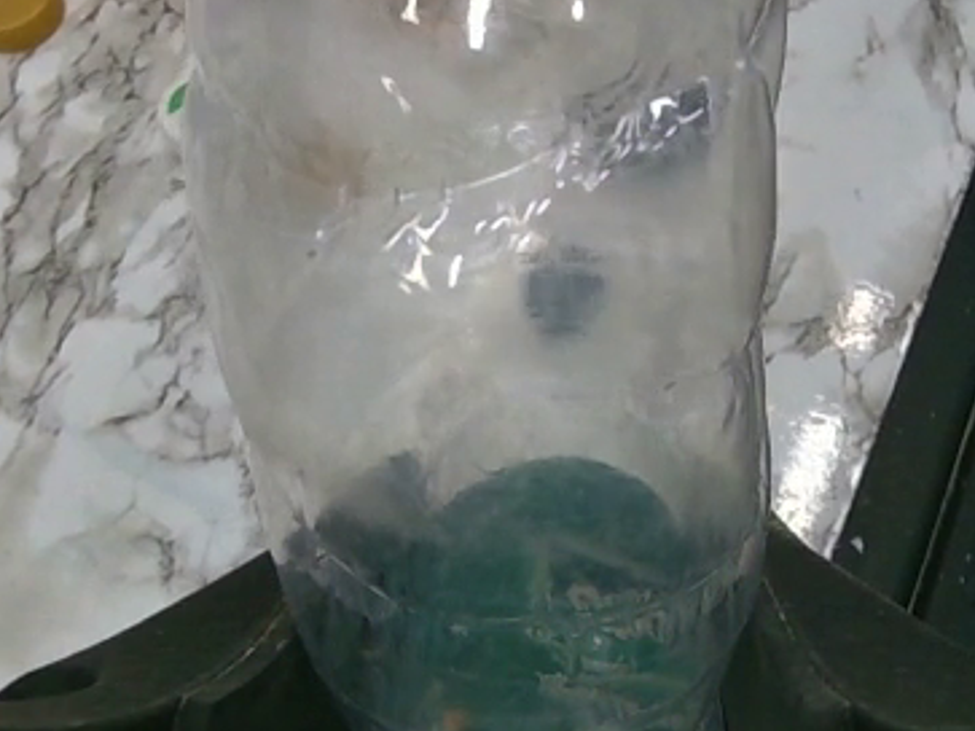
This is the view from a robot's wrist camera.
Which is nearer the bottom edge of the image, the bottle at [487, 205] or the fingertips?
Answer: the fingertips
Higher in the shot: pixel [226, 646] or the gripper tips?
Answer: the gripper tips
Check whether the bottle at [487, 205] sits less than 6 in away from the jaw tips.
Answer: yep
